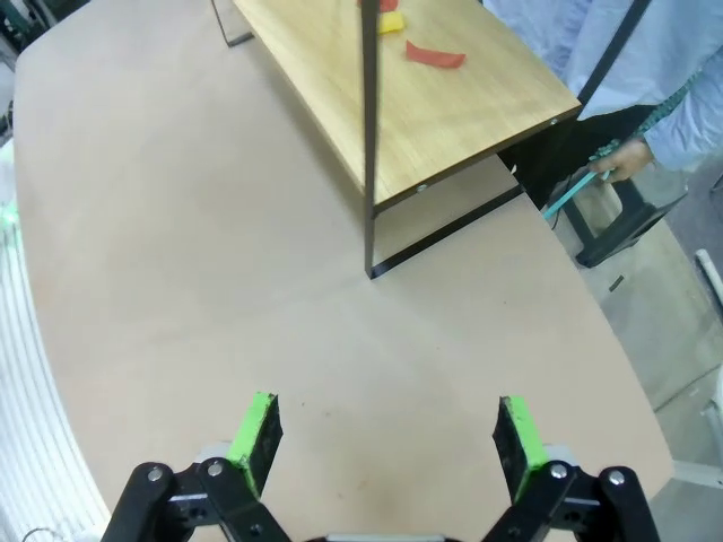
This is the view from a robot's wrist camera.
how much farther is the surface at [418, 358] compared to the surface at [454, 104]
~115 mm

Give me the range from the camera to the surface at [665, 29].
~296 mm

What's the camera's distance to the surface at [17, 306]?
~554 mm

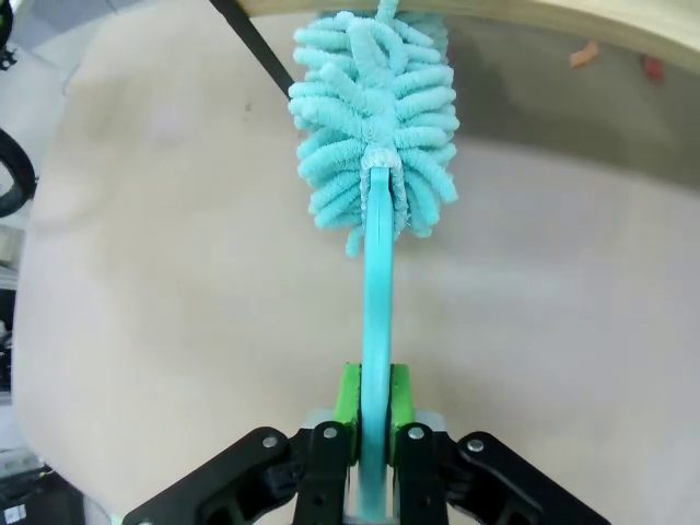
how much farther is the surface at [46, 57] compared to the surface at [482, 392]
~1548 mm

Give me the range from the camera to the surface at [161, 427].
~309 mm

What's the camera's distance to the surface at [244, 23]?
~153 mm

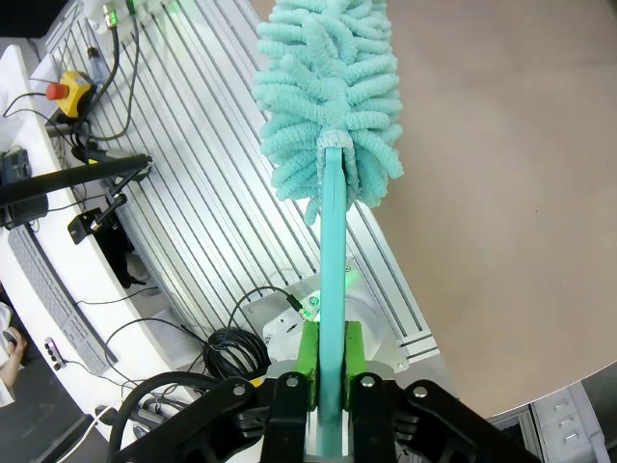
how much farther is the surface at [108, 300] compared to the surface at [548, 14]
~364 mm

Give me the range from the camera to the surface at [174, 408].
~659 mm

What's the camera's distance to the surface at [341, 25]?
~125 mm

